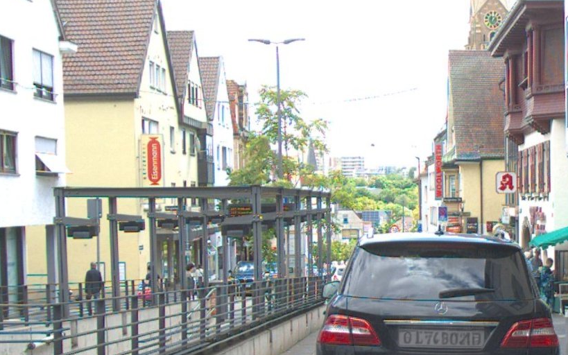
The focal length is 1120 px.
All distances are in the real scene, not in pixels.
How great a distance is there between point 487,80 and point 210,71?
18917 millimetres

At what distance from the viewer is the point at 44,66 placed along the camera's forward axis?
1529 inches

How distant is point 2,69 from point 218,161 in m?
40.6

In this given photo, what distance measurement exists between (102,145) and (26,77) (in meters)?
15.2

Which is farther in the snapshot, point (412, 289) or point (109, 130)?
point (109, 130)

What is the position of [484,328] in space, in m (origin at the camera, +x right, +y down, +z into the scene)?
(1.43, 1.03, 7.90)

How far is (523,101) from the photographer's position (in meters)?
40.4

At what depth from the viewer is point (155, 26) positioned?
56431 mm

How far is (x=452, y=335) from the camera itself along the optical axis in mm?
7895

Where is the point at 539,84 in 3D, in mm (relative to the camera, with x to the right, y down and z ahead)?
(7783, -2734, 33794)

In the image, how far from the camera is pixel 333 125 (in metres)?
37.4

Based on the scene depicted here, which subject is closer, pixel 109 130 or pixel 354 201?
pixel 354 201

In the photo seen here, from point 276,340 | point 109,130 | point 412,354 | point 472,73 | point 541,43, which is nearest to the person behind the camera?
point 412,354

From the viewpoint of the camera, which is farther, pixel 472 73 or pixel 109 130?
pixel 472 73

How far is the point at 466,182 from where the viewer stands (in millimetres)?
68952

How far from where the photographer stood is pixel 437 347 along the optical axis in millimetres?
8050

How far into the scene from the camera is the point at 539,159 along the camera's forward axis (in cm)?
3744

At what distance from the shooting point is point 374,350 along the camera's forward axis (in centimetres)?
791

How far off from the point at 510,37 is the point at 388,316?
31689 mm

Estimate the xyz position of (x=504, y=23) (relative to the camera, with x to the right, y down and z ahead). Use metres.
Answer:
(7.28, -4.89, 36.89)

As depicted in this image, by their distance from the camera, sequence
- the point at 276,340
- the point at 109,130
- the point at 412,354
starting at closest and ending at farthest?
the point at 412,354 → the point at 276,340 → the point at 109,130

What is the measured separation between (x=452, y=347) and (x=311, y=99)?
30019 mm

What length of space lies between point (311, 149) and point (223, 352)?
1009 inches
